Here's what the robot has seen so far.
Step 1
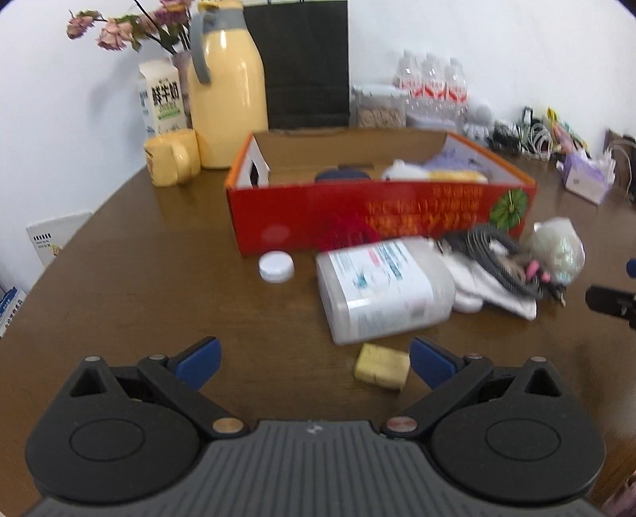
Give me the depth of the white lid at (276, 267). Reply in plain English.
Estimated at 246 mm.
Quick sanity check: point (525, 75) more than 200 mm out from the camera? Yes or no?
yes
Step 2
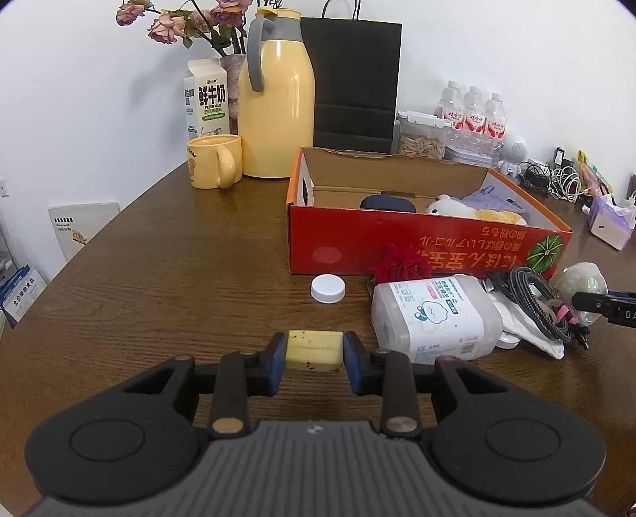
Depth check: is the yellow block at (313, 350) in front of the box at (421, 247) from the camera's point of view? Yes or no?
yes
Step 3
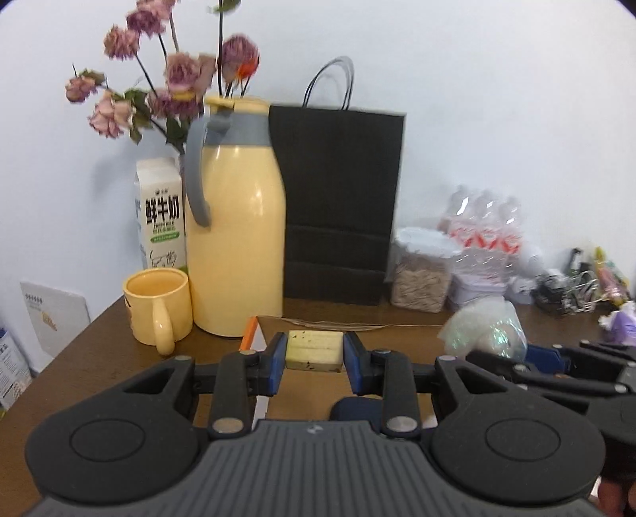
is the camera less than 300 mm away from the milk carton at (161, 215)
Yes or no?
no
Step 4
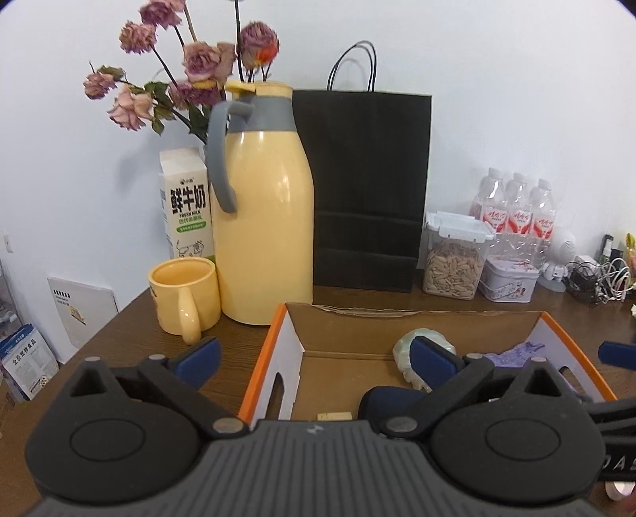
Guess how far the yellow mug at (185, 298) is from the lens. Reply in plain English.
317 mm from the camera.
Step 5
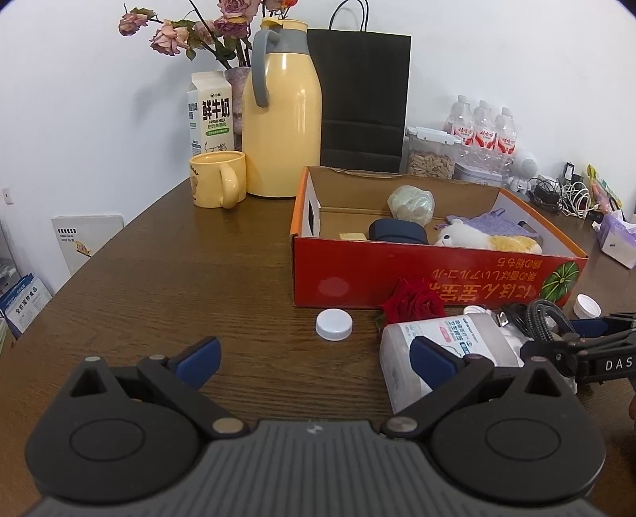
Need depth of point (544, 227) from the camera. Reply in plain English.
Looks like 306 mm.
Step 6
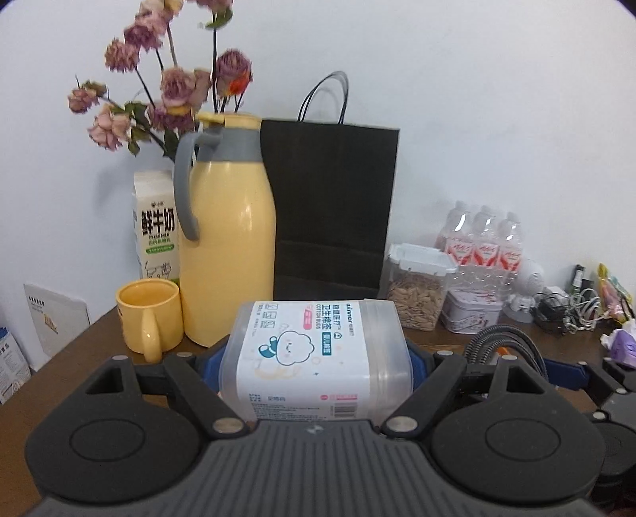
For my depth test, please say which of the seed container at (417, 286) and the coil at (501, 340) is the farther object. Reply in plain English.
The seed container is more distant.
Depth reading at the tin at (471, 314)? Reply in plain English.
About 470 mm from the camera.
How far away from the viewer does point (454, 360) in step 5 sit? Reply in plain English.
Its depth is about 99 mm.
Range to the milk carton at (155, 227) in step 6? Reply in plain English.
Around 426 mm.
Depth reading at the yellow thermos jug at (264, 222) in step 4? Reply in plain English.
339 mm.
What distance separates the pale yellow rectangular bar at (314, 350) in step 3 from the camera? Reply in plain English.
I'd say 135 mm.
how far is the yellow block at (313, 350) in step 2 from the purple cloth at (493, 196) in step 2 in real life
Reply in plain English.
Roughly 411 mm.
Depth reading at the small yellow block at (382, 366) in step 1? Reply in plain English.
I'd estimate 166 mm.
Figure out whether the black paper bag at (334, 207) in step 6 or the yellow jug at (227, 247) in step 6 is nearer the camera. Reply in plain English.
The yellow jug is the nearer one.
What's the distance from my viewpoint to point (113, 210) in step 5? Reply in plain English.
About 796 mm from the camera.
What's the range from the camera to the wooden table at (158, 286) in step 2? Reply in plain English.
255 mm or so.
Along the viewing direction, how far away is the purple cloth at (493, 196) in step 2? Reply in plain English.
Around 398 mm.
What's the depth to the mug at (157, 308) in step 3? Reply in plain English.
The depth is 309 mm.
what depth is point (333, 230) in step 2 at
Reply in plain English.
Approximately 247 mm.
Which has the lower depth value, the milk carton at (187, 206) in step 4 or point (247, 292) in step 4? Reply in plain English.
That's point (247, 292) in step 4.
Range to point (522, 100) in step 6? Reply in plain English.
It's about 452 mm away.
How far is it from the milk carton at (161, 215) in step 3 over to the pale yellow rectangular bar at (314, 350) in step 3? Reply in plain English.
roughly 392 mm
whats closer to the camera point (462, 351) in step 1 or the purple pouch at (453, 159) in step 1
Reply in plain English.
It's point (462, 351) in step 1.
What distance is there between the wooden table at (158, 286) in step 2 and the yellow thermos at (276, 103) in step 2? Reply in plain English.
About 339 mm, straight-line.
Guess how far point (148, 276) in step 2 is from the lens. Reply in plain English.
Approximately 267 mm.
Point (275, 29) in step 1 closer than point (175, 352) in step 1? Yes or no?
no
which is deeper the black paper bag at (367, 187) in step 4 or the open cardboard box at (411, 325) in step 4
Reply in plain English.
Looks like the black paper bag.
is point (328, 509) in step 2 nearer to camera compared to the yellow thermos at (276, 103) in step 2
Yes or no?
yes
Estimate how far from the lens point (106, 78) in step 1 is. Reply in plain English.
Looks like 523 mm.
